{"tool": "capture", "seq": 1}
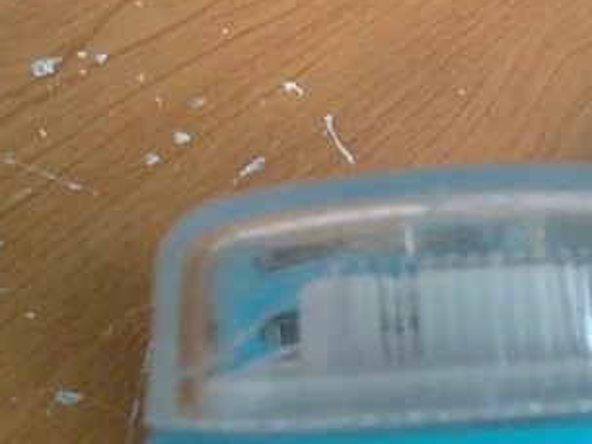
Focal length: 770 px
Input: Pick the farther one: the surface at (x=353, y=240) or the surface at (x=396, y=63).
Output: the surface at (x=396, y=63)
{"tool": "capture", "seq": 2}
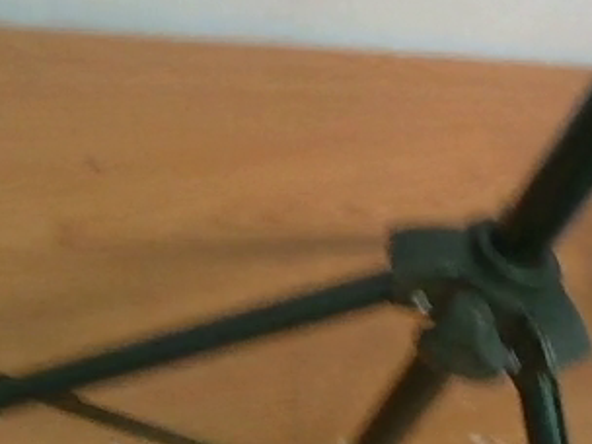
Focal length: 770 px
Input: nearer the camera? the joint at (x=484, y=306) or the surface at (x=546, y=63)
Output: the joint at (x=484, y=306)
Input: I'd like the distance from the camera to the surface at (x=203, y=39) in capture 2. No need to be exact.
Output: approx. 64 centimeters
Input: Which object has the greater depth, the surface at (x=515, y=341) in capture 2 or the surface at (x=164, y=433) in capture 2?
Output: the surface at (x=164, y=433) in capture 2
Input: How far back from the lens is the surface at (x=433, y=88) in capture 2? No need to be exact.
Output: approx. 69 centimeters
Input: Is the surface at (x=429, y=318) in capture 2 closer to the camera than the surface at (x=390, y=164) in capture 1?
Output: yes
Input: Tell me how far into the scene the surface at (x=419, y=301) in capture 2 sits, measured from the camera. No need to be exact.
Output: approx. 22 centimeters
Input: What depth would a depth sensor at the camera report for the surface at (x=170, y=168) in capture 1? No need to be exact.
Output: approx. 25 centimeters
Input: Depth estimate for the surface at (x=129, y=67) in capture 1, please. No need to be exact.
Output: approx. 25 centimeters
